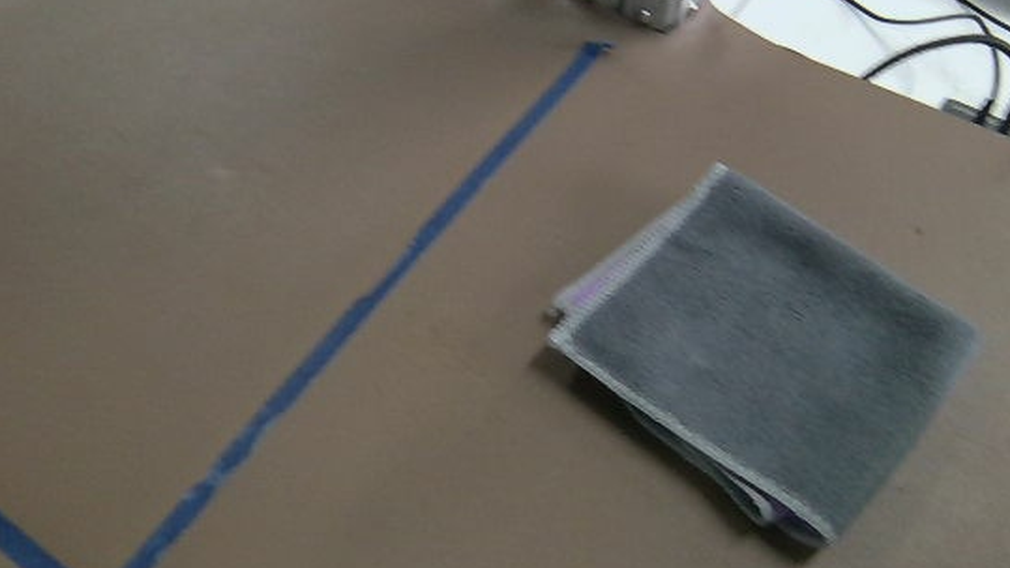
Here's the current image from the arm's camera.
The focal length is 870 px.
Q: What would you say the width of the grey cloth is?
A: 0.137 m
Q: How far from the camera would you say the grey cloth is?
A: 0.345 m
